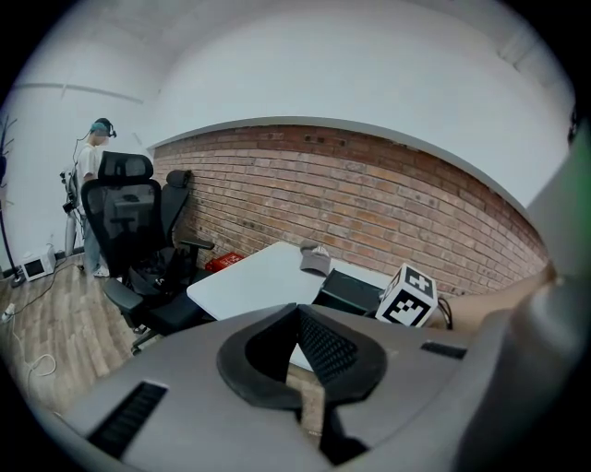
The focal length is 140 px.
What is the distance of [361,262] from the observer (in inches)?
28.46

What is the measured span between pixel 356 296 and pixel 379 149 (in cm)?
70.1

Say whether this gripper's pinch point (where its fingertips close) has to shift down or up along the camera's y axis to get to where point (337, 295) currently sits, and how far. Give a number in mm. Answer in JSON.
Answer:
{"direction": "down", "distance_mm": 102}

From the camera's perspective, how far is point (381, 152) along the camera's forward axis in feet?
1.905

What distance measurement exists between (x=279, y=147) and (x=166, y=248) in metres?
0.906

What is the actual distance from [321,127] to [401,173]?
0.488 metres

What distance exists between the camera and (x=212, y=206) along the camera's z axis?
1015mm

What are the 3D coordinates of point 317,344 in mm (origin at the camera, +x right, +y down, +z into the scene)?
(14, 73, 79)

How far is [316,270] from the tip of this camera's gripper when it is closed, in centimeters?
49.4

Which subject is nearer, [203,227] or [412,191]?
[412,191]

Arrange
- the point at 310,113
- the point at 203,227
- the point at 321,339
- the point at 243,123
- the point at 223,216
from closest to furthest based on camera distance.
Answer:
1. the point at 321,339
2. the point at 310,113
3. the point at 243,123
4. the point at 223,216
5. the point at 203,227

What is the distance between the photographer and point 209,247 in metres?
0.808

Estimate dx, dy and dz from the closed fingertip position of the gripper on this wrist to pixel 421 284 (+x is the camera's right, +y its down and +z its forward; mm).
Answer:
(180, 19, 51)

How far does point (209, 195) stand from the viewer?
1.012 m

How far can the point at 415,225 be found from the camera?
593mm

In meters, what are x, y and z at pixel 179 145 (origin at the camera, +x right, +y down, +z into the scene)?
(-1.241, -0.977, 1.070)

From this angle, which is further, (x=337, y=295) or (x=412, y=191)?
(x=412, y=191)

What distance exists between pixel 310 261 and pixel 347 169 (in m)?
0.507

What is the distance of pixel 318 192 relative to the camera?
0.733 metres

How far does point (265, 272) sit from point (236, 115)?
0.917 metres

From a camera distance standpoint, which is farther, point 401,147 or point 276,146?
point 276,146

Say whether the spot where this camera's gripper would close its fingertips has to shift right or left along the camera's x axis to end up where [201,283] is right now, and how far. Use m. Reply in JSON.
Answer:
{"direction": "left", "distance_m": 0.283}

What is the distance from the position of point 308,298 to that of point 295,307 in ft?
1.142

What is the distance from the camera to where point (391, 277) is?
67.6cm

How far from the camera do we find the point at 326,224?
751 millimetres

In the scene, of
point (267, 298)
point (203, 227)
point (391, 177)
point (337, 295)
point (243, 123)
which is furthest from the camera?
point (203, 227)

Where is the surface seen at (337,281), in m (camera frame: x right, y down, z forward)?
(0.127, 0.139, 0.404)
